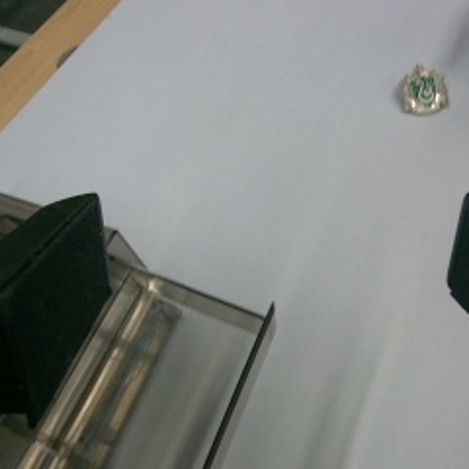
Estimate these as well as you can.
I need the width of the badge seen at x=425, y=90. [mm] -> 33 mm
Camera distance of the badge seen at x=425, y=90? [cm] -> 31.8 cm
